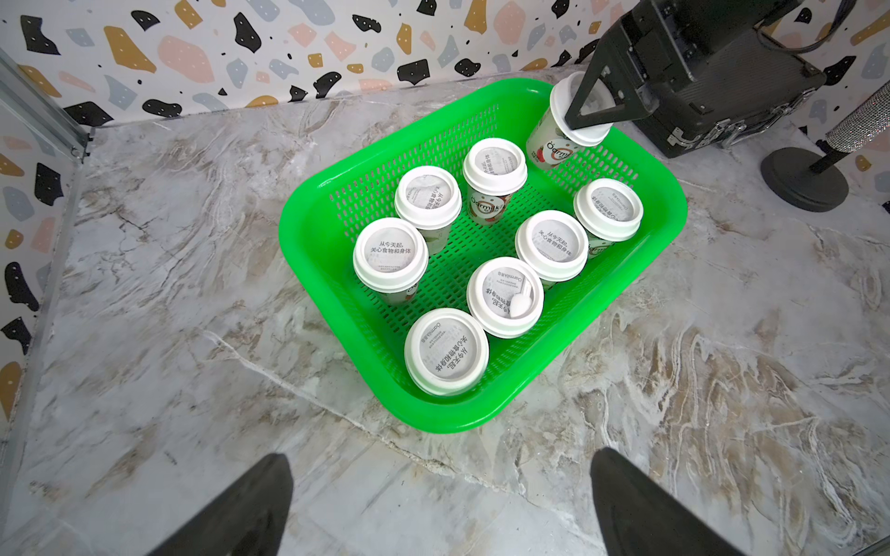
In the plane at right angles to the fingers, the tool must move to align with the green basket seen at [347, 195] by four inches left and one inch up.
The distance from the fingertips to the yogurt cup seen at [390, 255] is nine inches.
Only counting the approach direction, the green basket is forward of the fingertip plane by eleven inches.
